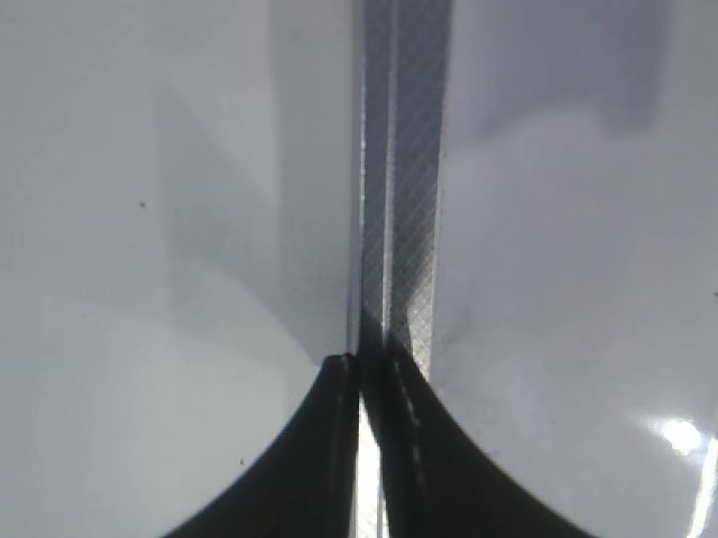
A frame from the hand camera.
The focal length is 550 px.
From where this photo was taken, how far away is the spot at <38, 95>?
The spot at <38, 95> sits about 9.9 cm away.
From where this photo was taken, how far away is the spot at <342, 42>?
The spot at <342, 42> sits about 9.8 cm away.
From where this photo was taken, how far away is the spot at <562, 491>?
The spot at <562, 491> sits about 13.6 cm away.
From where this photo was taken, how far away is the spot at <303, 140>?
The spot at <303, 140> sits about 10.3 cm away.
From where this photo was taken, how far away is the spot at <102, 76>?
The spot at <102, 76> sits about 9.9 cm away.
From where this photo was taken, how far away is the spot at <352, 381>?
The spot at <352, 381> sits about 10.3 cm away.
